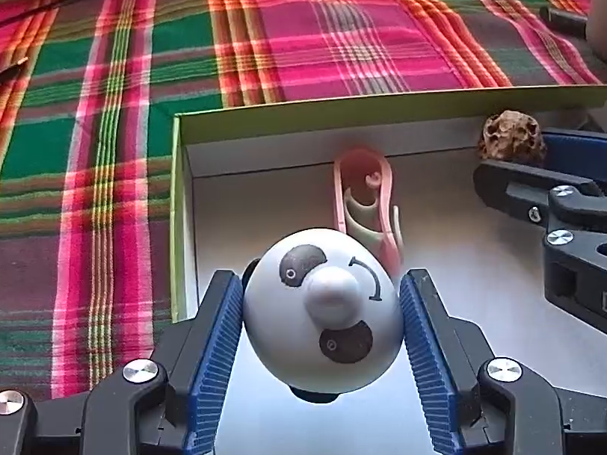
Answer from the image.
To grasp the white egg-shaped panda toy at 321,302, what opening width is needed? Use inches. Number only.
1.5

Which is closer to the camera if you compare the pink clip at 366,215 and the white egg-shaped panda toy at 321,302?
white egg-shaped panda toy

